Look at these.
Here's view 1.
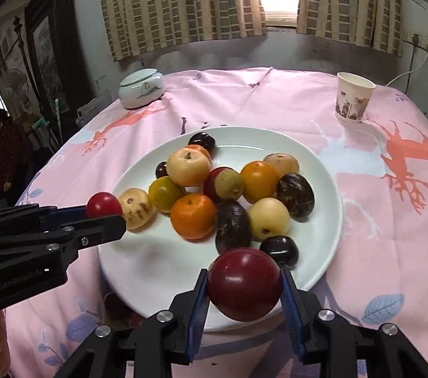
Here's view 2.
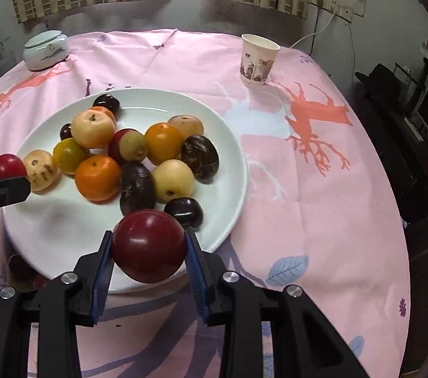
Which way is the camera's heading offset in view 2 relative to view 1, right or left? right
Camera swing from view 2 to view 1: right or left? left
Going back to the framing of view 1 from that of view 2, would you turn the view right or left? left
